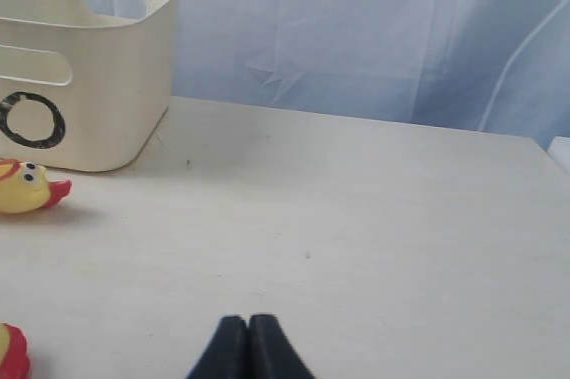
By my estimate, the small rubber chicken at (3, 185) is 39.4 centimeters from the camera.
To line up with the small rubber chicken at (3, 185), the gripper must shift left.
